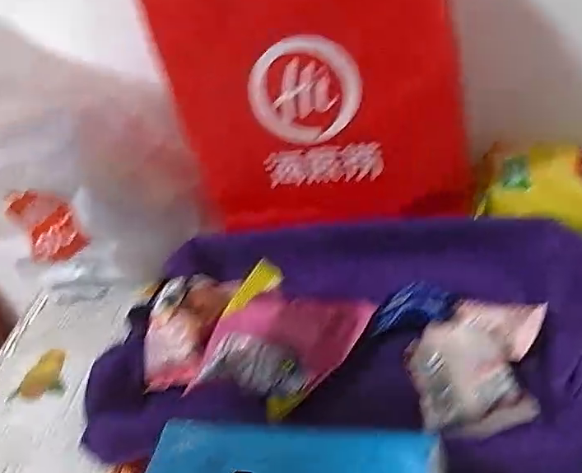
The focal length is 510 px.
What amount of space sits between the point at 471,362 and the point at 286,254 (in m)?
0.21

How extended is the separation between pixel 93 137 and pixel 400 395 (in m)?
0.34

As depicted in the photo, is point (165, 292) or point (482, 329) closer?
point (482, 329)

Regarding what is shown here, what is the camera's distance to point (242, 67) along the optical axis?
0.38 metres

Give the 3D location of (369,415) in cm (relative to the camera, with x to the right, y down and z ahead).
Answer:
(4.7, 11.0, 29.5)

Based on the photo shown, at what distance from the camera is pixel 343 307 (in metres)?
0.34

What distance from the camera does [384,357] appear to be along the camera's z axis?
1.091 ft

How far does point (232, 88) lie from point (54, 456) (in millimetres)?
320

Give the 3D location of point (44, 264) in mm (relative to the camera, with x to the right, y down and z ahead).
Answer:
(-270, 16, 508)

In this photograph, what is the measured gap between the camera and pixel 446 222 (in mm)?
388

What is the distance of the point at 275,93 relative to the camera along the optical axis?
1.257ft

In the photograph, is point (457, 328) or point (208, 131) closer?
point (457, 328)

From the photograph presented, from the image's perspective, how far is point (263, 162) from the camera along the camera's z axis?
424 mm

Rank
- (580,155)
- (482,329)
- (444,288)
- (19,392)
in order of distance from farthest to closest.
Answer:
(19,392) > (580,155) > (444,288) > (482,329)

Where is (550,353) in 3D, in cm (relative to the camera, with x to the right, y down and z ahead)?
(15.6, 6.7, 27.2)

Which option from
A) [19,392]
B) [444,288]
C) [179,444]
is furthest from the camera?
[19,392]

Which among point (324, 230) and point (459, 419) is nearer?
point (459, 419)

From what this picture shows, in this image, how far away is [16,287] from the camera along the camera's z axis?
793mm

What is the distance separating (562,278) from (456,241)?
95mm

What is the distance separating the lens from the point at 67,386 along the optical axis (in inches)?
16.60

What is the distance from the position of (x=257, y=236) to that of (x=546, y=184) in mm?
252

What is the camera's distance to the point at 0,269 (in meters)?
0.78

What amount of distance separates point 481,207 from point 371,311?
0.441 feet
